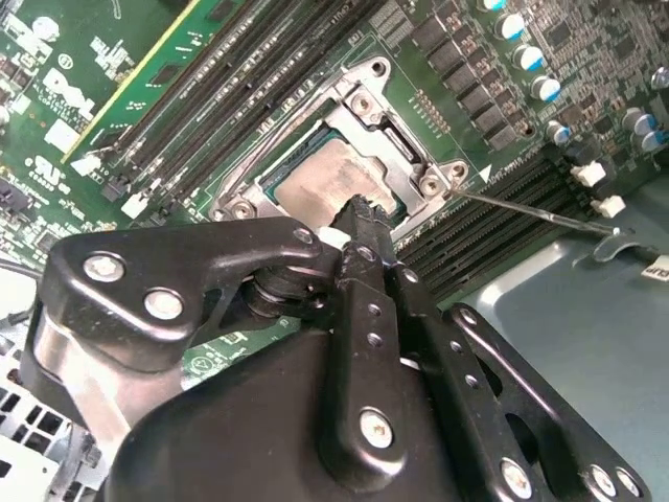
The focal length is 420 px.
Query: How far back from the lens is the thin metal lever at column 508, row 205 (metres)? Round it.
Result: 0.18 metres
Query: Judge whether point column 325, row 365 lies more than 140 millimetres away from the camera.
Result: No
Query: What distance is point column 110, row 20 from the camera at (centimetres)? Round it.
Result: 15 centimetres
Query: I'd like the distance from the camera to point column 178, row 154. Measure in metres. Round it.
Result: 0.17 metres
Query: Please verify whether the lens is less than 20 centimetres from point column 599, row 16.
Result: Yes
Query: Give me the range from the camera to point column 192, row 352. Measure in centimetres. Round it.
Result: 24 centimetres
